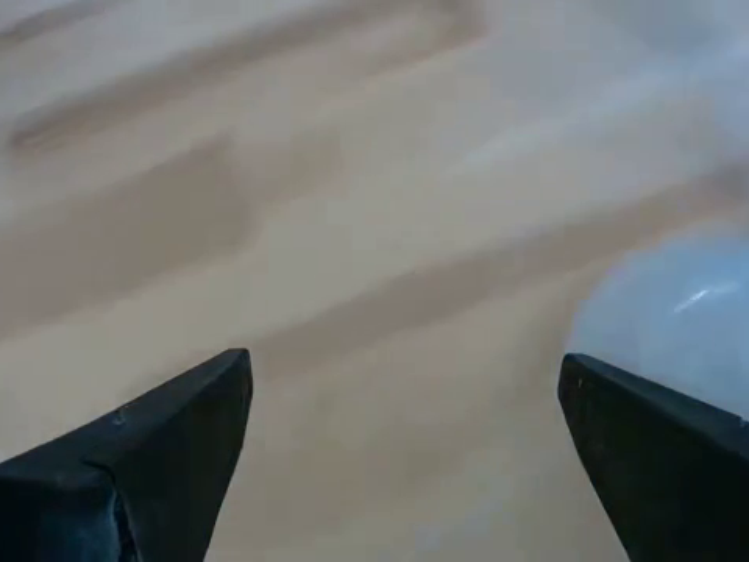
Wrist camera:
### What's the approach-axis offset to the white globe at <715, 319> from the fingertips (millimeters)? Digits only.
36

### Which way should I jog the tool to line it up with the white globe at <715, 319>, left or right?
right

